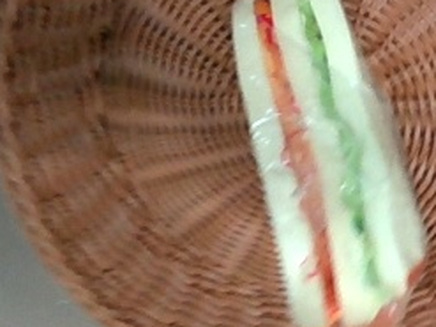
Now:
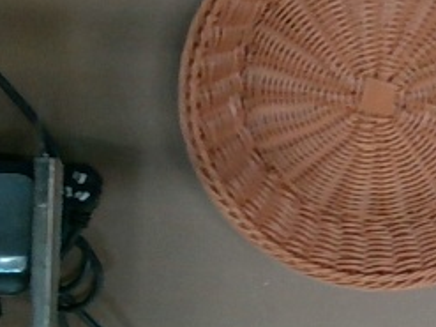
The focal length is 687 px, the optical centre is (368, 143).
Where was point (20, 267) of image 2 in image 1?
out of view
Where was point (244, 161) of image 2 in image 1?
[75, 131]
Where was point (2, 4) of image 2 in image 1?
out of view
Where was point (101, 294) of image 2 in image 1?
out of view
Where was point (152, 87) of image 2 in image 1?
out of view
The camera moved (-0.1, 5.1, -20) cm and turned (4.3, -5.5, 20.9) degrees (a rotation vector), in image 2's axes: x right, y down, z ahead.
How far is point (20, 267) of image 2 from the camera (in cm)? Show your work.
In image 1: out of view, so can't triangulate
Estimated depth ~ 54.8 cm
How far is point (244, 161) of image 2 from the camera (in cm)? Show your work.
In image 1: (75, 131)
Lens distortion: small
With the camera's turn undone = (75, 131) rotated by (-4.3, 5.5, -20.9) degrees = (171, 272)
Parallax in y = 272 - 161 = 111 px
Pixels from centre = 272 - 143 = 129 px
Depth = (focal length * move down - pixels from centre * move ahead) / parallax = (687 * 5.1 - 129 * (-20)) / 111 = (3503.7 - (-2580)) / 111 = 6083.7 / 111 = 54.8 cm
